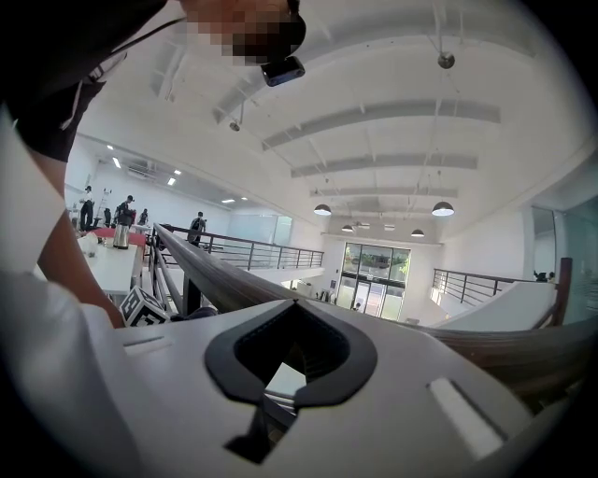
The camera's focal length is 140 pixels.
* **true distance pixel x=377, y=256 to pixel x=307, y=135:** 5.6m
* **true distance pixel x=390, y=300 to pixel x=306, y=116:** 7.1m
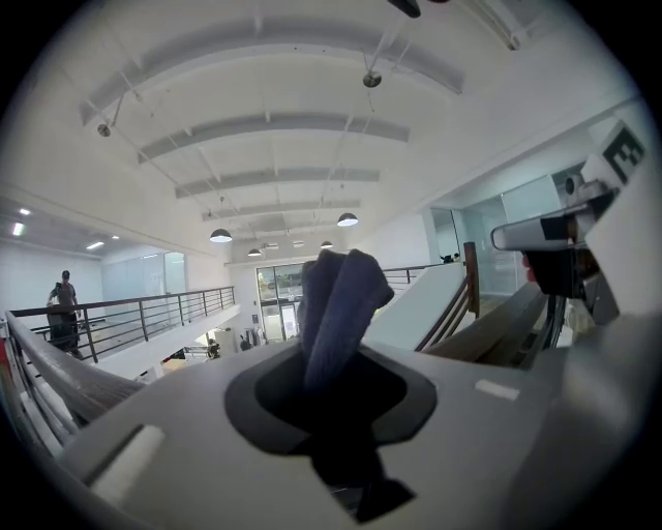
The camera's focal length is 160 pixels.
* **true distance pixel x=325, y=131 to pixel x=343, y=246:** 5.0m
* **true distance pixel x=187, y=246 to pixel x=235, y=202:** 1.8m
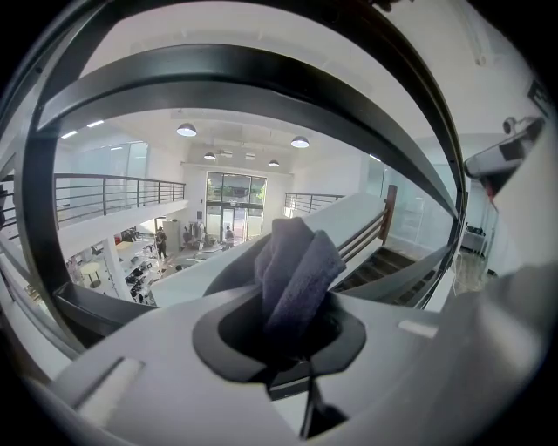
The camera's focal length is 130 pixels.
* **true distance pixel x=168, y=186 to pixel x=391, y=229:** 7.8m
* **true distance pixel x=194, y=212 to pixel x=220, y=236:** 1.8m
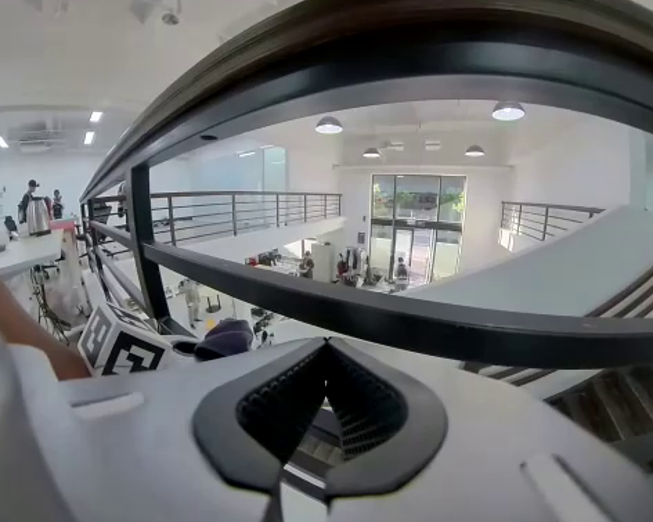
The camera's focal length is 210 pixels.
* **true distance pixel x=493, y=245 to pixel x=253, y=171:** 7.0m
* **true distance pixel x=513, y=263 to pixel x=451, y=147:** 5.5m
